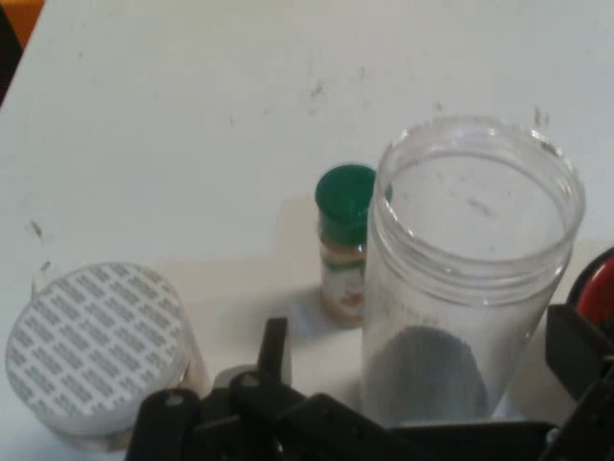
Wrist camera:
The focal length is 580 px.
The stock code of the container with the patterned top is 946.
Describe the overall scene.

Several containers stand on a white surface with a few dark scuff marks. There is a clear open-topped container, a small bottle with a green cap, and a container with a grey and white patterned top, while something red and black is partly visible at the right edge. Black gripper parts show along the bottom.

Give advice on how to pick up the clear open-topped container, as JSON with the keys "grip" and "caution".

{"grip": "Hold it around the sides with gentle, even pressure and keep it upright.", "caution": "Avoid squeezing too hard or knocking the small bottle next to it."}

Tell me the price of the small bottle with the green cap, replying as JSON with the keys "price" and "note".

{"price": null, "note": "The price can't be told from the photo."}

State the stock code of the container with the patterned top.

The stock code of the container with the patterned top is 946.

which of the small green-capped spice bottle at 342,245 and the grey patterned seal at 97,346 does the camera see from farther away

It would be the small green-capped spice bottle.

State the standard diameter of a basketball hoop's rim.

A standard basketball hoop's rim is 18 inches (about 46 cm) in diameter.

